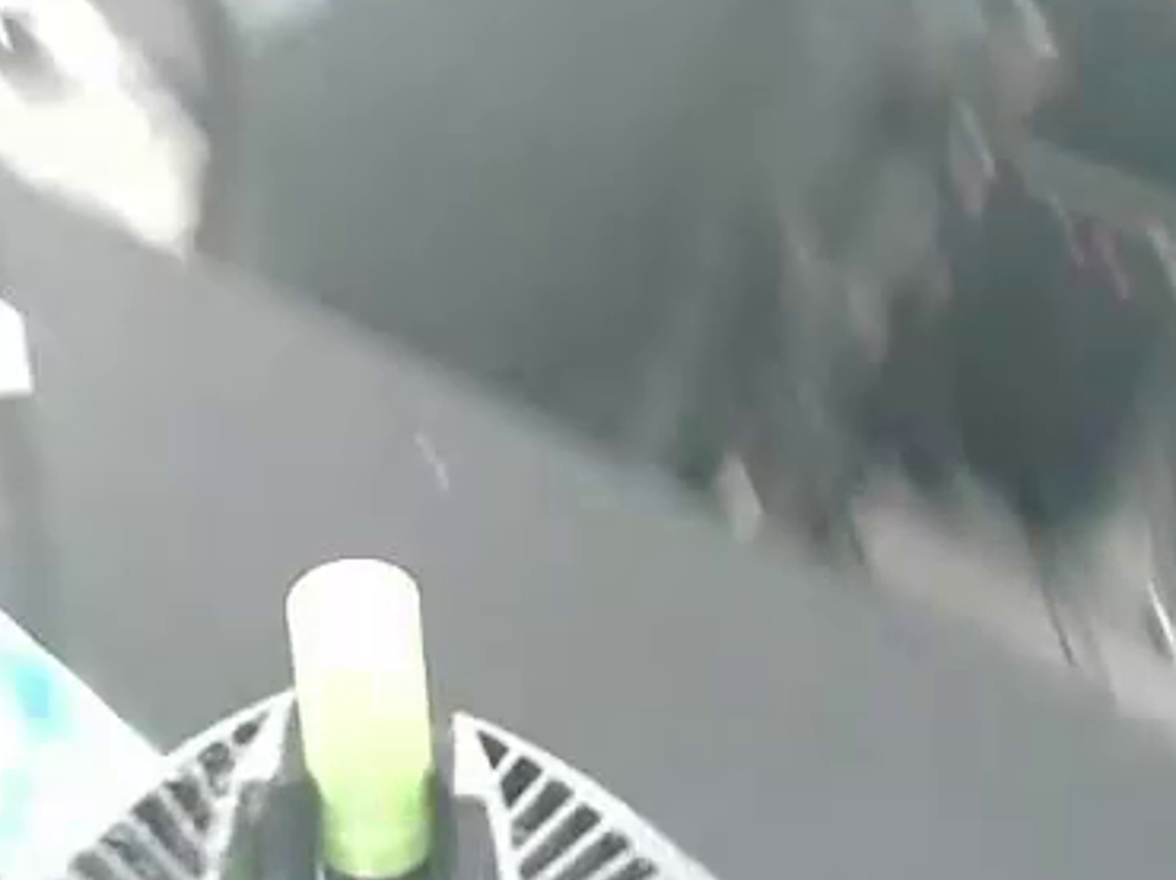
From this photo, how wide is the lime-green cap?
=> 0.011 m.
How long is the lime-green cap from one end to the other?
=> 0.028 m.
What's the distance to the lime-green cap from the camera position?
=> 0.121 m.
